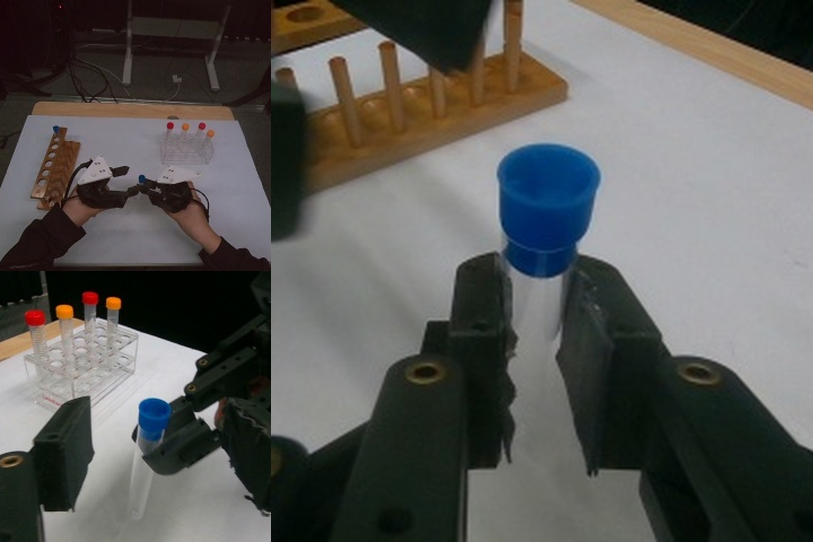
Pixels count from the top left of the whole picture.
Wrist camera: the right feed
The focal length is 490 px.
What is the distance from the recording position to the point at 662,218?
302 millimetres

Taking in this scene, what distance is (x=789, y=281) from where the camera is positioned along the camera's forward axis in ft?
0.904

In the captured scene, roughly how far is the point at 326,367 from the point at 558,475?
11.6cm

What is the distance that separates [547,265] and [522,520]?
0.489 ft

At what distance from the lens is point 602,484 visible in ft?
0.650

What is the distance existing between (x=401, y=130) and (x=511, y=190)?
279 millimetres

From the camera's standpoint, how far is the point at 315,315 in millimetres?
239

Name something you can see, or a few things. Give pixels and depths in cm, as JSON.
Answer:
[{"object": "blue cap", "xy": [547, 197], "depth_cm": 6.7}]

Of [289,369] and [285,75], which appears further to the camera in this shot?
[285,75]

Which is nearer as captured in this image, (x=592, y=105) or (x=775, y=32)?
(x=592, y=105)

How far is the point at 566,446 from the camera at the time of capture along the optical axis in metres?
0.207

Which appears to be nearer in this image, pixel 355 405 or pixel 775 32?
pixel 355 405

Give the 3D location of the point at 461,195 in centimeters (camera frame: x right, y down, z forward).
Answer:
(-5.1, -4.7, 30.5)

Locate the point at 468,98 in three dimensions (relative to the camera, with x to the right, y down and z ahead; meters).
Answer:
(-0.053, -0.124, 0.349)

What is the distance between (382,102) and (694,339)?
257mm

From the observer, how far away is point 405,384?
0.209 feet

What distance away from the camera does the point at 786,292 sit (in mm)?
270

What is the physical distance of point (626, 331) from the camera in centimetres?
7.6
